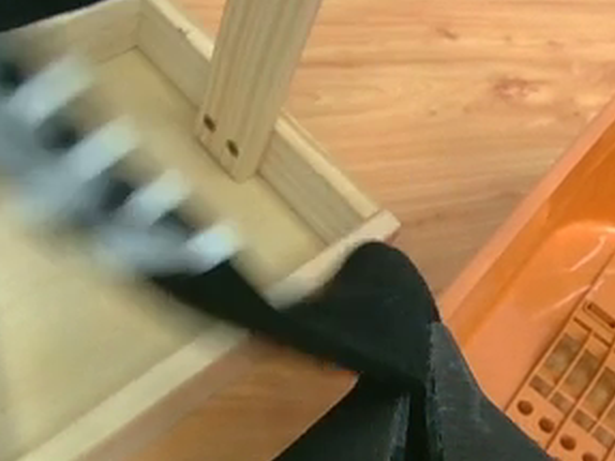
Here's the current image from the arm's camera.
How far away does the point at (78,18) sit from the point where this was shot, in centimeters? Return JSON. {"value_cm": 52.2}
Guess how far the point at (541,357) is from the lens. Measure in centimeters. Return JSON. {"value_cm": 49.4}
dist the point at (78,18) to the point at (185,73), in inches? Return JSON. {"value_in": 2.8}
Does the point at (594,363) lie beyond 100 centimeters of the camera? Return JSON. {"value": false}
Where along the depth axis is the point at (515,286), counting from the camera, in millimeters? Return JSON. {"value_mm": 515}
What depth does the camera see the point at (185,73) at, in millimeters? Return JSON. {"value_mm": 548}
